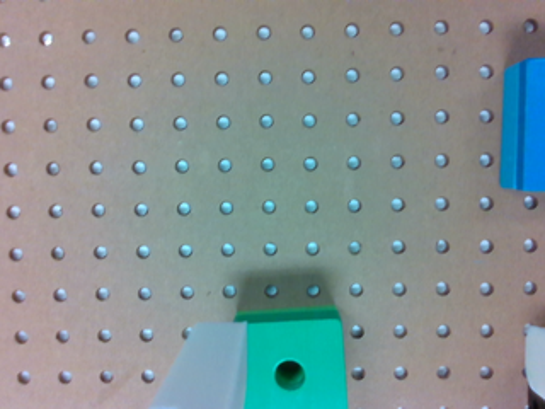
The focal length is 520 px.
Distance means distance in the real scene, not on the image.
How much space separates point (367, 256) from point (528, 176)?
0.309 feet

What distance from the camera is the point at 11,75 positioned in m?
0.299

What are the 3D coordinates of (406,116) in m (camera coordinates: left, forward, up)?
(-0.075, 0.296, 0.049)

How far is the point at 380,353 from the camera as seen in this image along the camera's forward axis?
0.304 metres

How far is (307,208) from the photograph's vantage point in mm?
302

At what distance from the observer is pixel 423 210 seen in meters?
0.298

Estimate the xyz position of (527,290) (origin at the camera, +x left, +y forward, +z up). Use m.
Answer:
(-0.144, 0.300, -0.050)

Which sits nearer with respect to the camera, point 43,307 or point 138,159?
point 43,307

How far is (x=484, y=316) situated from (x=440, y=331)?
0.026 meters

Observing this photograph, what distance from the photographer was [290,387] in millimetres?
280

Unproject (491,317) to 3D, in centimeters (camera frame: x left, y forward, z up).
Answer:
(-12.5, 30.1, -6.5)

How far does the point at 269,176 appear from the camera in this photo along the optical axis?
11.77 inches

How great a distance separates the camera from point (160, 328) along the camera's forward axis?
30.5cm

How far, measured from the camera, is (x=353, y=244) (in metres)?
0.302

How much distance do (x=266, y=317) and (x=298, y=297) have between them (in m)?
0.027

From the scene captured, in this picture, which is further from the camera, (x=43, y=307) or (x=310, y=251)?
(x=310, y=251)

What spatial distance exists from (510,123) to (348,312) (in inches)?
5.40

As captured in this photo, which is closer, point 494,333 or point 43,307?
point 43,307

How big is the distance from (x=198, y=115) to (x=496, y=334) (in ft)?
0.695

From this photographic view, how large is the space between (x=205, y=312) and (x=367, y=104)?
152 millimetres

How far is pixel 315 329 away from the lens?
0.274 metres
